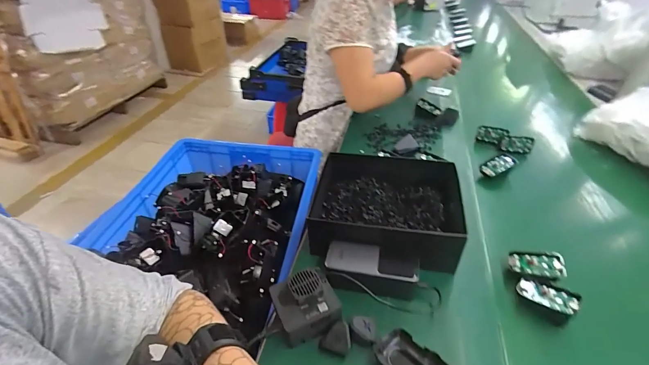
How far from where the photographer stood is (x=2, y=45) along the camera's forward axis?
1838mm

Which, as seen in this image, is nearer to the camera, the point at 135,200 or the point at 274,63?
the point at 135,200

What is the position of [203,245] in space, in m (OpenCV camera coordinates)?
(-0.205, 0.107, 0.546)

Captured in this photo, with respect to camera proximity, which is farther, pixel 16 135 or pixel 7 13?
pixel 16 135

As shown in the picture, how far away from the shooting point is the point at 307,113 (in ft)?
3.35

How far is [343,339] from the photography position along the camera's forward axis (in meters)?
0.41

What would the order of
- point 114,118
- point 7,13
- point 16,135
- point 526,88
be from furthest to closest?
1. point 114,118
2. point 16,135
3. point 7,13
4. point 526,88

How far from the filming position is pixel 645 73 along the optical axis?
83.2cm

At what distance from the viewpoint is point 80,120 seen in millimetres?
2354

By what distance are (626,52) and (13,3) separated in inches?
114.59

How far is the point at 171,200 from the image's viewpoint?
68.3cm

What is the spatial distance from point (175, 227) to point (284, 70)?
1.34 m

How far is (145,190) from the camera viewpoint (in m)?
0.73

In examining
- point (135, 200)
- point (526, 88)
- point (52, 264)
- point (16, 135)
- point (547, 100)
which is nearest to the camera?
point (52, 264)

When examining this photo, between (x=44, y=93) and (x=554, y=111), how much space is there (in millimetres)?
2824

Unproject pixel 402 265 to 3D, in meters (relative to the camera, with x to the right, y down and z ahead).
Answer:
(0.120, 0.128, 0.497)

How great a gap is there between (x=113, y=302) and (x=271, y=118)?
6.602ft

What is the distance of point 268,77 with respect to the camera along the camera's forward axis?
4.771 ft

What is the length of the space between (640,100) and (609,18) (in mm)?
617

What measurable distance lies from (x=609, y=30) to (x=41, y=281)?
1556 millimetres

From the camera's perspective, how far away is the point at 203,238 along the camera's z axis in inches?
21.56

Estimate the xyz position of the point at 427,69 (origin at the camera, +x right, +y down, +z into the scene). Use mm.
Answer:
(289, -316, 903)

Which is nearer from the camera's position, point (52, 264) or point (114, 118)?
point (52, 264)
